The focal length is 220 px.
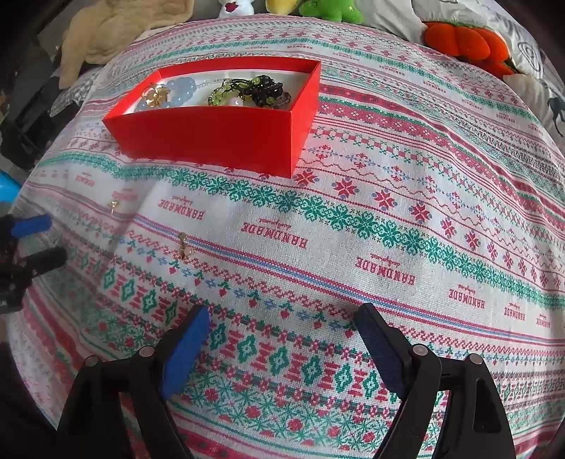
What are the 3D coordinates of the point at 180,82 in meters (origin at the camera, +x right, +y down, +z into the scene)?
(-0.101, -0.161, 0.148)

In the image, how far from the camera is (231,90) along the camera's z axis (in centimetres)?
13.2

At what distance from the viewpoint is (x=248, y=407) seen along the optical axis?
8.6 cm

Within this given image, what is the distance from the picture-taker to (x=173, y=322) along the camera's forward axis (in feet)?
0.363

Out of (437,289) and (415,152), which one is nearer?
(437,289)

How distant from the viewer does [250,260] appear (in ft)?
0.410

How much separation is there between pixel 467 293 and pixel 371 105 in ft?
0.625

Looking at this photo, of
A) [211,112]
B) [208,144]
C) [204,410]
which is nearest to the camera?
[204,410]

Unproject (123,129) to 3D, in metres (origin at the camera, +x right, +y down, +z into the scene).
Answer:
(-0.138, -0.103, 0.129)

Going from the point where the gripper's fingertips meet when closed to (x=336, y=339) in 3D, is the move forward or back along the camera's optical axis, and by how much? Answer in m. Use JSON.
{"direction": "back", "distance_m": 0.021}

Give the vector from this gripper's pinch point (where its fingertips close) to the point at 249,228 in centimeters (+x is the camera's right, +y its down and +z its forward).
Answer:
(-2.2, -4.9, 0.3)

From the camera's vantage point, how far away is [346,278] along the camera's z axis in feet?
0.390

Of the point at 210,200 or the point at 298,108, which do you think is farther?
the point at 210,200

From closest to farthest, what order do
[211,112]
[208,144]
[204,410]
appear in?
[204,410] → [211,112] → [208,144]

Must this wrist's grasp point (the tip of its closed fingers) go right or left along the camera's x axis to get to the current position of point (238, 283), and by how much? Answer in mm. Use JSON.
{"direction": "left", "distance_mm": 27}

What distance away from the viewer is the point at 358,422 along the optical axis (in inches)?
3.27

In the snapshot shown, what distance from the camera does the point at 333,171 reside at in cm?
14.7

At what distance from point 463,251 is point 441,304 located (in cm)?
4.8

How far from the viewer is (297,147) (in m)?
0.134

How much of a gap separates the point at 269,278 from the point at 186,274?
52mm

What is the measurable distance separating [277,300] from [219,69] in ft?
0.692

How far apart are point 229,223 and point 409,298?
0.122 meters

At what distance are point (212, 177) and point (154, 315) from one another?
0.104 metres

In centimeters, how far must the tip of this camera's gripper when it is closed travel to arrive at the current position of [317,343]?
3.1

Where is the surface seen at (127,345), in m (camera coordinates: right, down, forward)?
(-0.099, 0.062, 0.101)

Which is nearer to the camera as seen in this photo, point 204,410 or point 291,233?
point 204,410

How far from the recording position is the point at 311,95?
0.423 feet
